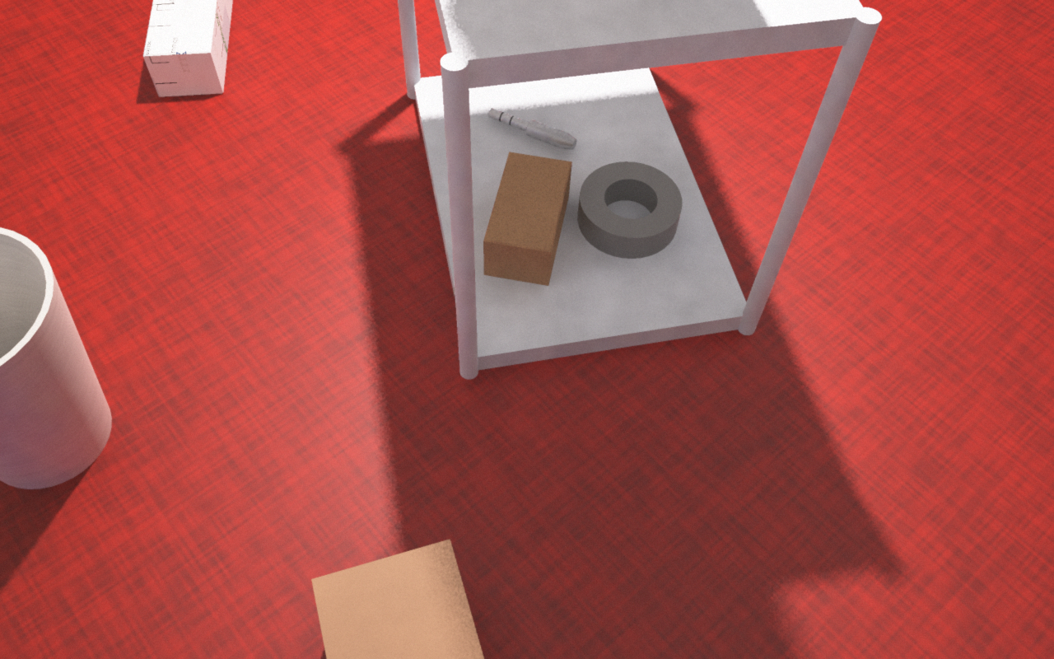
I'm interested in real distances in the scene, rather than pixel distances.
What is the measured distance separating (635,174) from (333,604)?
1.025 feet

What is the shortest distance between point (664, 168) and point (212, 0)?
0.336 m

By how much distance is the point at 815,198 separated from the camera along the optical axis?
23.55 inches

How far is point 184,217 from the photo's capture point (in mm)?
574

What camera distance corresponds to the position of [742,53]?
364 millimetres

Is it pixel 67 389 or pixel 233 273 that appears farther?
pixel 233 273

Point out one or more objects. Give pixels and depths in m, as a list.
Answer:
- plug (536, 129): 0.595 m

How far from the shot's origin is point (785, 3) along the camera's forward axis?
0.364 metres

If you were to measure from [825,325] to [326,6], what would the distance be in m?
0.437

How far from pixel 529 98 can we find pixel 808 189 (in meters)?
0.249

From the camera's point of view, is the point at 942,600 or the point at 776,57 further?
the point at 776,57

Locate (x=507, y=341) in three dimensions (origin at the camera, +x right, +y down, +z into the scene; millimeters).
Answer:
(-11, 7, 512)

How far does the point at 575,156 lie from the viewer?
0.595m

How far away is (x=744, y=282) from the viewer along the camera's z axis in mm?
557

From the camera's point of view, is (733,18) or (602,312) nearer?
(733,18)

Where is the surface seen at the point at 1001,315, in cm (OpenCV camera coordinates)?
(28.3, -0.8, 54.8)

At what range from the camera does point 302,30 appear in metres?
0.680

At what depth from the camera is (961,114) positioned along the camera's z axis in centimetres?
64.8
